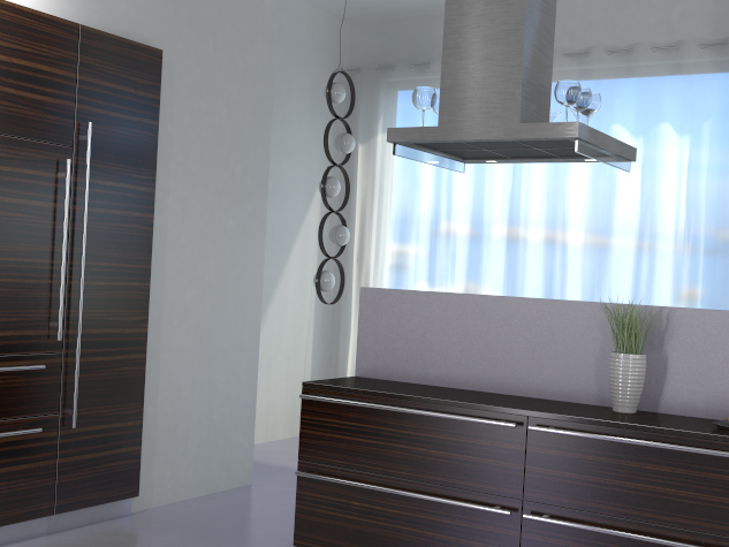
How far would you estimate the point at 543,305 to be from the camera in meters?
4.61

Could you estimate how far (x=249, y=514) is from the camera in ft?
18.4

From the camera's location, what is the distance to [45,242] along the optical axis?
4791 millimetres

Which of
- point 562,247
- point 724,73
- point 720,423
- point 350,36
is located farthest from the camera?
point 350,36

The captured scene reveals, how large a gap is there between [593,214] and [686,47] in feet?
4.28

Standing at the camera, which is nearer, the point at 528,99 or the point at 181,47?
the point at 528,99

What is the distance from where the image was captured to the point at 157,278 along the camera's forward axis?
5.56 m

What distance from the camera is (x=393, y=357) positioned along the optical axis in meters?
4.99

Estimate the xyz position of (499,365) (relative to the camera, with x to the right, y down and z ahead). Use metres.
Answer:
(0.62, 0.42, 4.71)

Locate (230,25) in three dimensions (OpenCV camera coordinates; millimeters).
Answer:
(-789, -1459, 6018)

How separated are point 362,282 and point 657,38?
295 cm

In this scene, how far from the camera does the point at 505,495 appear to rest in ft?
13.7

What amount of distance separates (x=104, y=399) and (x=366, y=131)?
403 centimetres

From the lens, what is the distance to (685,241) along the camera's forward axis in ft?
23.6

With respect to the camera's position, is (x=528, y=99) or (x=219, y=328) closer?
(x=528, y=99)

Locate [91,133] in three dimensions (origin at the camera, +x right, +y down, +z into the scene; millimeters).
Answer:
(-1352, -696, 5017)

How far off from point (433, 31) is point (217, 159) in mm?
3049

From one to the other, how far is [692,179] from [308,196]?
2.97m

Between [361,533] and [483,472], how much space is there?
0.67 m

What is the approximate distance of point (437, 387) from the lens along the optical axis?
480cm

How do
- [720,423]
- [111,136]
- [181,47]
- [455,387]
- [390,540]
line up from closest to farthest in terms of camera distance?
1. [720,423]
2. [390,540]
3. [455,387]
4. [111,136]
5. [181,47]

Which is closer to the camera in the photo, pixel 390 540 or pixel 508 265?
pixel 390 540

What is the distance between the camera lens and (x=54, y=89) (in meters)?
4.80
